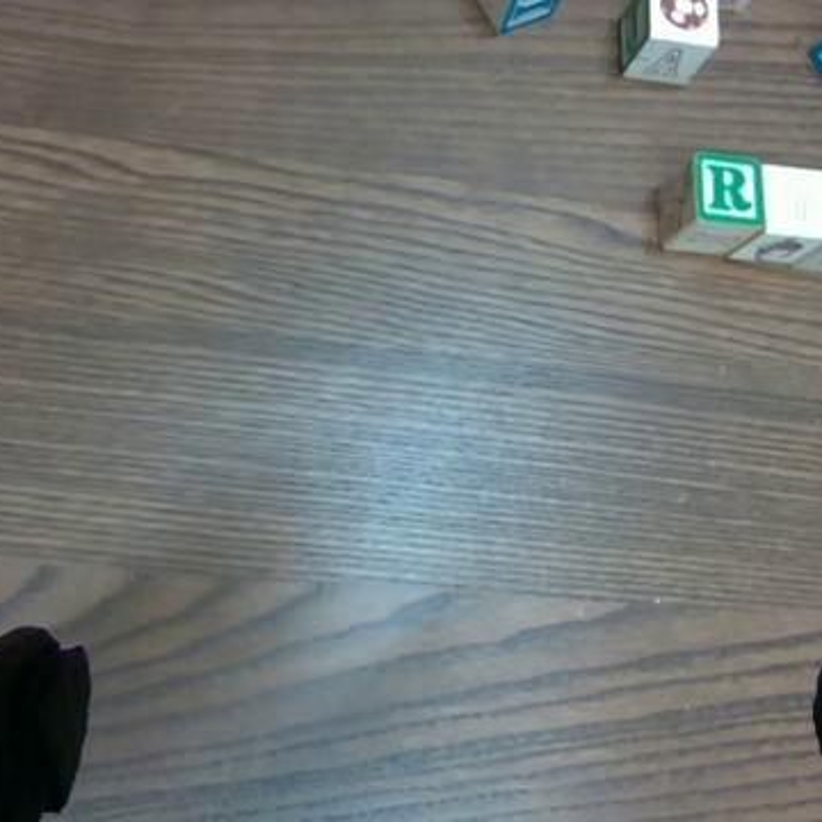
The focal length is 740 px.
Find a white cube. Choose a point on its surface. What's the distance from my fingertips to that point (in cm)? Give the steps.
Where the fingertips would meet: pixel (417, 675), depth ≈ 9.5 cm
White cube: pixel (683, 35), depth ≈ 30.2 cm
Ahead = object depth - fingertip depth = 30.2 - 9.5 = 20.7 cm
Right of the fingertips ≈ 10.7 cm
Down from the fingertips ≈ -18.8 cm
Straight-line distance = √(ahead² + right² + down²) = √(20.7² + 10.7² + (-18.8)²) = 29.9 cm
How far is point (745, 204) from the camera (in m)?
0.292
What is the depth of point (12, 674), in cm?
8.6
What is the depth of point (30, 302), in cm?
26.8
